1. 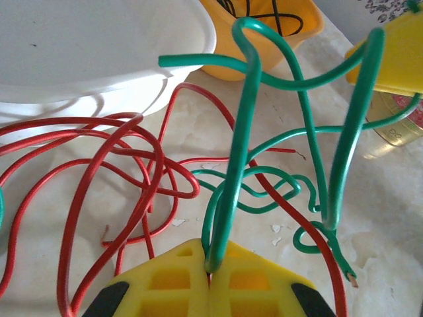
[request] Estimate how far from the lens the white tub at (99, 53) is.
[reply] About 202mm from the camera.
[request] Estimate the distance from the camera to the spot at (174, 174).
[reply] That's 186mm.
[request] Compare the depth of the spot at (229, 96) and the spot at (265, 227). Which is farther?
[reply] The spot at (229, 96) is further.
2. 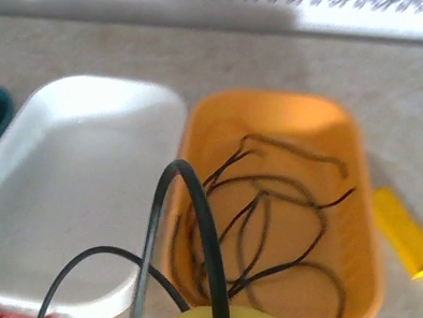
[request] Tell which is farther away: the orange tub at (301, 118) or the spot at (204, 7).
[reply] I think the spot at (204, 7).
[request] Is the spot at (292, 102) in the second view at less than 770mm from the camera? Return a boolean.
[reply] True
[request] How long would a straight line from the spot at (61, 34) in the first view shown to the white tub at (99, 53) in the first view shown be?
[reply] That's roughly 29mm.
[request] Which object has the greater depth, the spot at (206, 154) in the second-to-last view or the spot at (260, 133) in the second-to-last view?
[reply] It would be the spot at (260, 133) in the second-to-last view.
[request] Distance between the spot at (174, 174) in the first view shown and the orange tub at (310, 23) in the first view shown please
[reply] Estimated: 230mm.
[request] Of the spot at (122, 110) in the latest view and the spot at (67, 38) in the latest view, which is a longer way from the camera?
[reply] The farther one is the spot at (67, 38) in the latest view.
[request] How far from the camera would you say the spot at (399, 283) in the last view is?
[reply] The spot at (399, 283) in the last view sits about 370mm away.
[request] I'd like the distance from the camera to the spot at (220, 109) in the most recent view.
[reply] Depth: 439mm.
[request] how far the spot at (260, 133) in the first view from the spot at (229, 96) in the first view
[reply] Roughly 46mm in a straight line.
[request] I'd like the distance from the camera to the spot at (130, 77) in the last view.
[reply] About 548mm from the camera.
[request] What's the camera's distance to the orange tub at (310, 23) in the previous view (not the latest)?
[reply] 280mm, roughly.
